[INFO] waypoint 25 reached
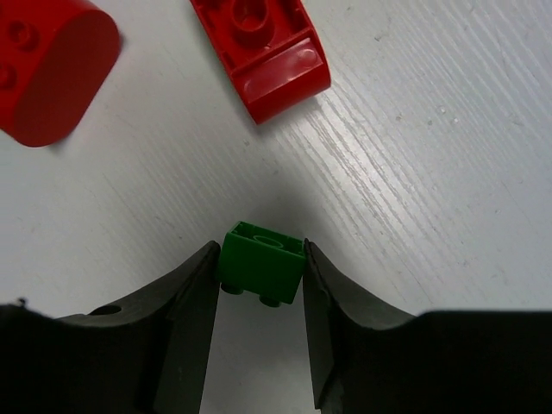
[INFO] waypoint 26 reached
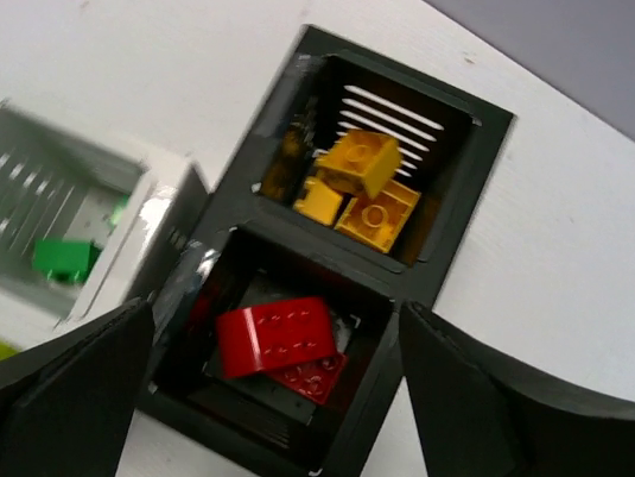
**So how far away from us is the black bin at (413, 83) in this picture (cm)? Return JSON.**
{"value_cm": 21.8}

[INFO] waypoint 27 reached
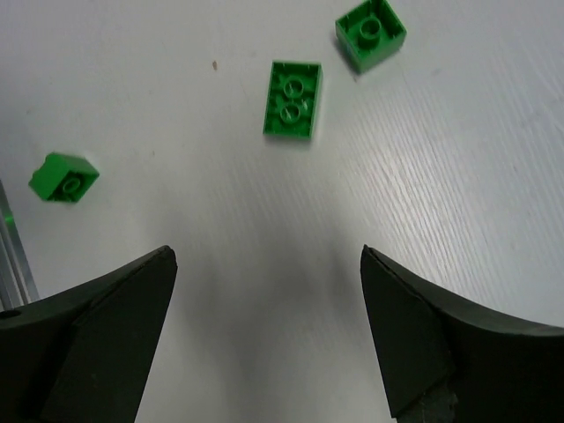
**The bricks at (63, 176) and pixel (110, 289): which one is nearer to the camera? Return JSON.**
{"value": "pixel (110, 289)"}

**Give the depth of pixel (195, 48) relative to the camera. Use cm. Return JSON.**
{"value_cm": 25.4}

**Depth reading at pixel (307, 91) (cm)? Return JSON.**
{"value_cm": 22.0}

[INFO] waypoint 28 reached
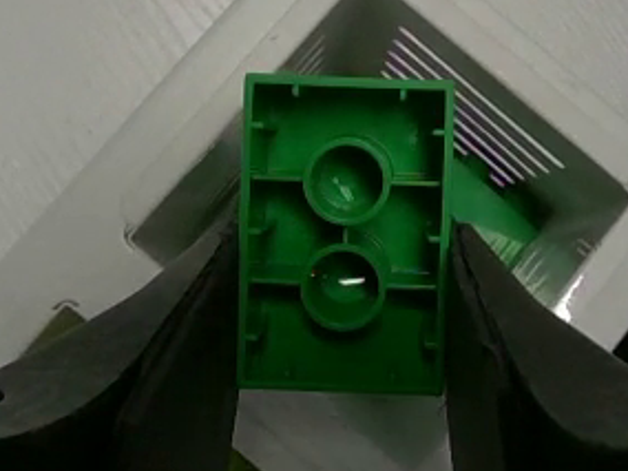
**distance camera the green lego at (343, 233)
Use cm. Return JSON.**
{"value_cm": 14.0}

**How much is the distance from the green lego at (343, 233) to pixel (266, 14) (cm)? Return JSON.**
{"value_cm": 6.1}

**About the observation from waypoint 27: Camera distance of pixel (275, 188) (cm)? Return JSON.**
{"value_cm": 24.4}

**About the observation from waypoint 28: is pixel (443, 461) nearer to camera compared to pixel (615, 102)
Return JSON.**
{"value": true}

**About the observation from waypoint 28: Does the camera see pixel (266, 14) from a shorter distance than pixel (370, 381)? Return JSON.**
{"value": false}

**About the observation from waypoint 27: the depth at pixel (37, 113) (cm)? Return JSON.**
{"value_cm": 28.2}

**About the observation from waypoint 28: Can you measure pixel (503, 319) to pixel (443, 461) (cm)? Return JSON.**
{"value_cm": 8.5}

